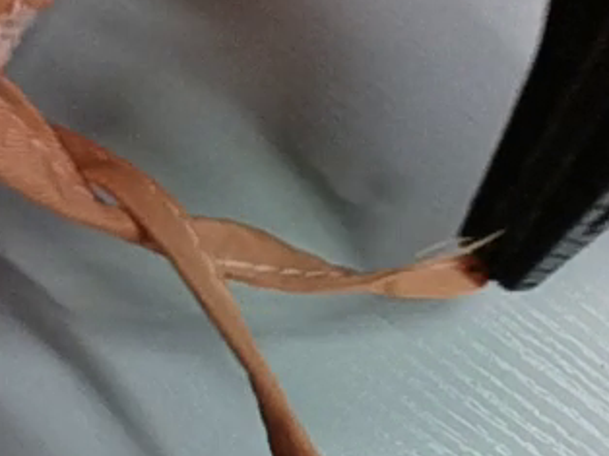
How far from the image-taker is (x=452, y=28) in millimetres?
166

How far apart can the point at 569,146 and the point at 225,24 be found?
0.300 feet

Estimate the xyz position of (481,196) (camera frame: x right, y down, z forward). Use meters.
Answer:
(0.028, -0.005, 0.101)

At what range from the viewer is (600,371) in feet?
0.42

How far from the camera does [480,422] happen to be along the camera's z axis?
0.12 m

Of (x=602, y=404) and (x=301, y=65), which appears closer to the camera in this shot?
(x=602, y=404)

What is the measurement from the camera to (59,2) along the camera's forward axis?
0.15 m

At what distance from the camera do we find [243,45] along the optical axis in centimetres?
14.9

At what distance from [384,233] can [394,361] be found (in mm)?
27

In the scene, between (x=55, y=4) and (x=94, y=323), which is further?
(x=55, y=4)

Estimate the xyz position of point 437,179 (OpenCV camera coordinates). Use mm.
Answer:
(29, -11, 142)

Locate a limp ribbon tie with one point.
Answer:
(274, 447)

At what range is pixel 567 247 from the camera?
10.1cm

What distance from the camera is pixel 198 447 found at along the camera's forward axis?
4.17 inches

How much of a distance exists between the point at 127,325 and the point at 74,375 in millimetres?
13

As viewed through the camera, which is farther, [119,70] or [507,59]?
[507,59]

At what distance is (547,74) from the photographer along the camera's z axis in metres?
0.09

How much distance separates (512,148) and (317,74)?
0.06m
